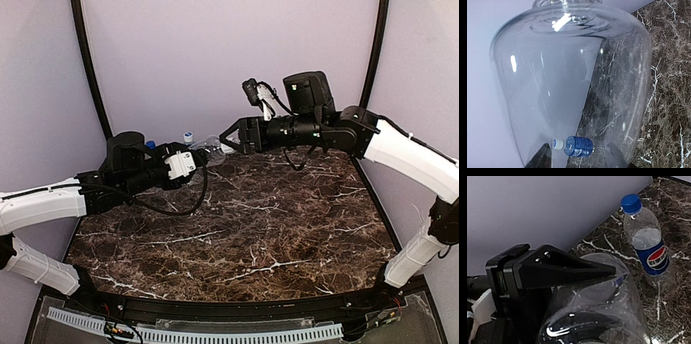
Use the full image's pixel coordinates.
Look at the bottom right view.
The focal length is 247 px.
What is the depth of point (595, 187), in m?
0.744
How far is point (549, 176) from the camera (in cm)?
64.1
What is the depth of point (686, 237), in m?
0.600
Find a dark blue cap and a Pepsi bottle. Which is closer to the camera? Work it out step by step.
Dark blue cap: at (630, 202), depth ~ 37.4 cm
Pepsi bottle: at (648, 244), depth ~ 42.6 cm
Depths: 37.4 < 42.6
Answer: dark blue cap
